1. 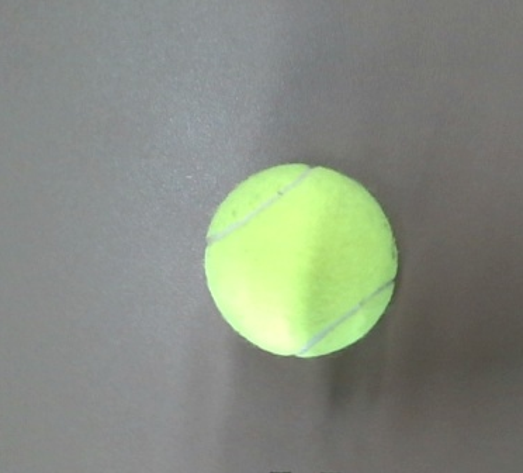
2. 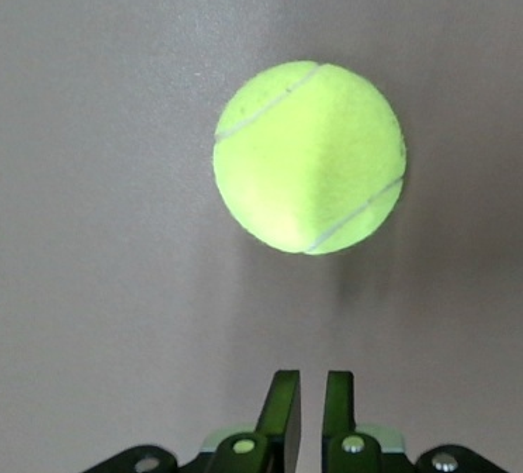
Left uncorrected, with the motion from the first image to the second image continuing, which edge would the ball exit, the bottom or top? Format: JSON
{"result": "top"}
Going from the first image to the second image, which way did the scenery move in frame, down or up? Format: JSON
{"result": "up"}
